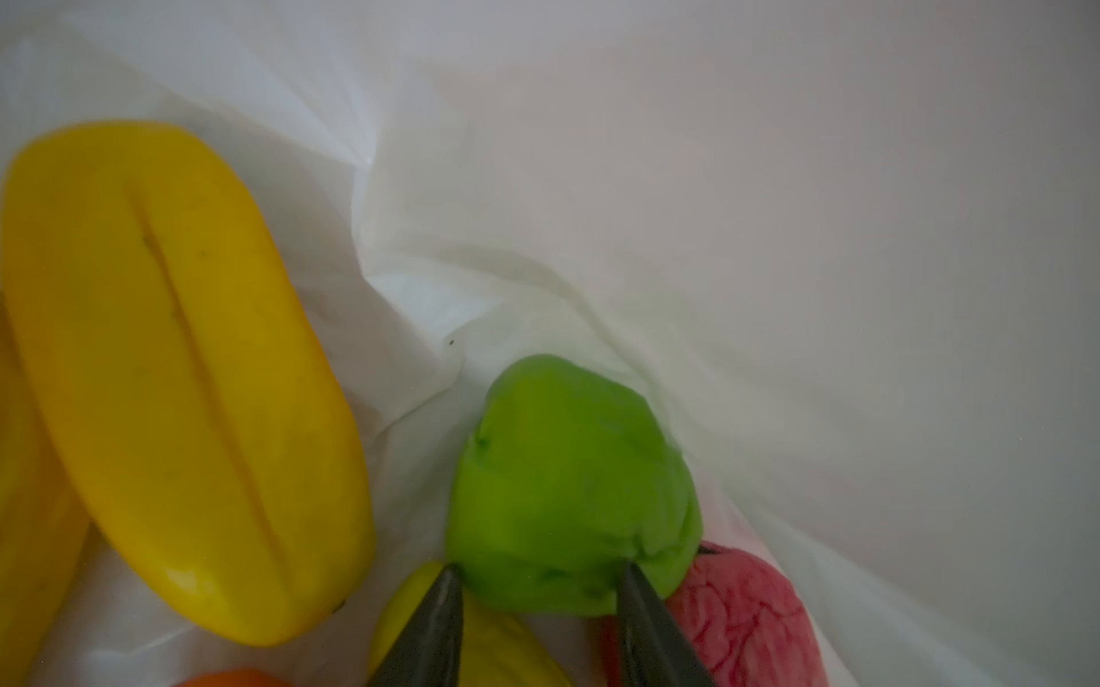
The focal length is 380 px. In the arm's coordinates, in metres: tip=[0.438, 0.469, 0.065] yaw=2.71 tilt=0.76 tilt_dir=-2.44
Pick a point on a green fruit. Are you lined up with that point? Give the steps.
Green fruit: pixel (566, 476)
Going straight down, the gripper lands at: (534, 584)
Offset right in the image: about 0.004 m
Offset up in the image: about 0.024 m
Image right, in the arm's axes = (cos(yaw), sin(yaw)) = (cos(2.71), sin(2.71)) = (-0.908, 0.418)
Image up, in the arm's axes = (-sin(yaw), cos(yaw)) = (-0.418, -0.908)
Move = offset right * image right + offset up * image up = 0.004 * (-0.908, 0.418) + 0.024 * (-0.418, -0.908) = (-0.014, -0.020) m
Target = tip + move = (0.438, 0.469) + (-0.014, -0.020) = (0.424, 0.449) m
Distance to move = sqrt((-0.014)^2 + (-0.020)^2) = 0.024 m
Lined up (within 0.02 m)? 0.024 >= 0.02, so no
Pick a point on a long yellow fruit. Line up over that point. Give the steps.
Long yellow fruit: pixel (178, 368)
Going straight down, the gripper lands at: (534, 584)
Offset right in the image: about -0.080 m
Offset up in the image: about 0.047 m
Image right, in the arm's axes = (cos(yaw), sin(yaw)) = (cos(2.71), sin(2.71)) = (-0.908, 0.418)
Image up, in the arm's axes = (-sin(yaw), cos(yaw)) = (-0.418, -0.908)
Move = offset right * image right + offset up * image up = -0.080 * (-0.908, 0.418) + 0.047 * (-0.418, -0.908) = (0.053, -0.076) m
Target = tip + move = (0.438, 0.469) + (0.053, -0.076) = (0.491, 0.393) m
Distance to move = sqrt(0.053^2 + (-0.076)^2) = 0.093 m
Lined up before moving (within 0.02 m)? 0.093 >= 0.02, so no
